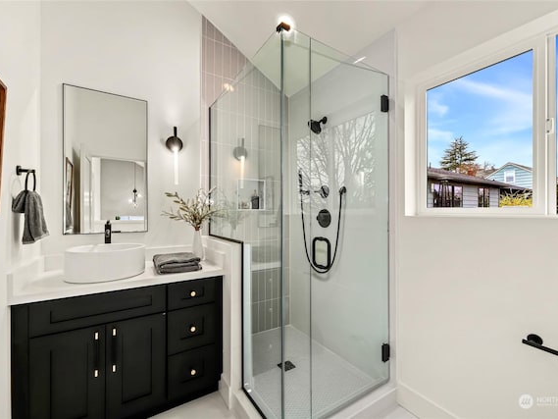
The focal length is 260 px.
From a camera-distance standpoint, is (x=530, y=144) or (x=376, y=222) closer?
(x=530, y=144)

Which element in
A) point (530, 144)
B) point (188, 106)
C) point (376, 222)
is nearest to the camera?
point (530, 144)

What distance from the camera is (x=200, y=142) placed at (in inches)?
92.0

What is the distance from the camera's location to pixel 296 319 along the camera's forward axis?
5.47 ft

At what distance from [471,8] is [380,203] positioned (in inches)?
46.0

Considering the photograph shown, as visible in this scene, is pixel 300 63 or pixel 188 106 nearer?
pixel 300 63

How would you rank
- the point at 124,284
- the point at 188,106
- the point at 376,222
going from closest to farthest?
the point at 124,284 → the point at 376,222 → the point at 188,106

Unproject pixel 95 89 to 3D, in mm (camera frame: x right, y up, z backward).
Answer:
(-1374, 896, -1954)

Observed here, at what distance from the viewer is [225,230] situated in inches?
81.7

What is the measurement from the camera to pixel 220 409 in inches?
67.2

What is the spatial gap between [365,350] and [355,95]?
1.79m

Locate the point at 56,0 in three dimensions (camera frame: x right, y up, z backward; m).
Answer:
(-1.55, 1.46, -1.81)

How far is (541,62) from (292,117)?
1.21 metres

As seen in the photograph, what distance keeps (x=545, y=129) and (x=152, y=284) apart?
2.24 metres

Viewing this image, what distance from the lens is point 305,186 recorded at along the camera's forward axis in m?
1.67

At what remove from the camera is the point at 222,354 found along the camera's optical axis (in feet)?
6.11

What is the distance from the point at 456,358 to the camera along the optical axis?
4.90 ft

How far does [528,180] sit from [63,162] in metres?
2.83

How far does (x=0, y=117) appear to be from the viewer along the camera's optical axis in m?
1.14

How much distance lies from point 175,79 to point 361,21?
5.10 feet

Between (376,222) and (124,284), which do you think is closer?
(124,284)

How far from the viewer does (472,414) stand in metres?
1.42

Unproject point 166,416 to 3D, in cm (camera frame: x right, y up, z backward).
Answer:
(-71, -130, -164)
